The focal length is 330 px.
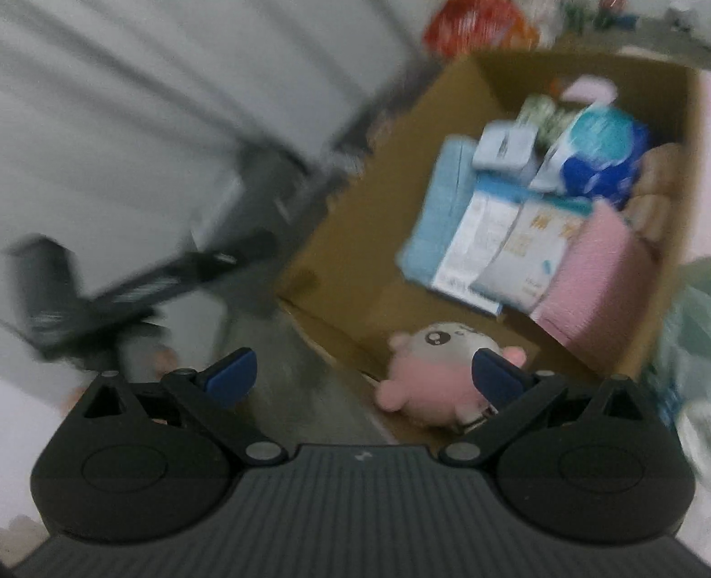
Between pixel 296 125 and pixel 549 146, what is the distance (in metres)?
1.163

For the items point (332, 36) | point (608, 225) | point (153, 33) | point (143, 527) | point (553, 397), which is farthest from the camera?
point (332, 36)

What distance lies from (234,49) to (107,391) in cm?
133.4

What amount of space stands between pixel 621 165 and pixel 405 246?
26.0cm

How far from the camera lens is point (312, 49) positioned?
3.651 ft

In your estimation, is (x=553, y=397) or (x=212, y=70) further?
(x=212, y=70)

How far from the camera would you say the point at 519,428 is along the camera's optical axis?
62 mm

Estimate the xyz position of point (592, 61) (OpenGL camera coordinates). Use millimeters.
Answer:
(243, 232, -222)

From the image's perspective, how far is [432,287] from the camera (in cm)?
33.8

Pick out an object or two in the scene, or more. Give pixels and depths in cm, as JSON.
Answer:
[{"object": "folded pink cloth", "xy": [599, 277], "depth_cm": 20.6}]

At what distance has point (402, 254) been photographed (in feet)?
1.269

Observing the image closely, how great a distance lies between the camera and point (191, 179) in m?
1.191

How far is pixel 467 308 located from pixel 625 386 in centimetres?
26.2

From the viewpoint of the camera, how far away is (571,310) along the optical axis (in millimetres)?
214

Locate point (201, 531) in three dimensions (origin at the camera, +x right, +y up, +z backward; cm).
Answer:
(-2.3, -3.6, -3.7)

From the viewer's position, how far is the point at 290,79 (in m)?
1.132

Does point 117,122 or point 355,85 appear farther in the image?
point 355,85

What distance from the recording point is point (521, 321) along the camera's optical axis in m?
0.286
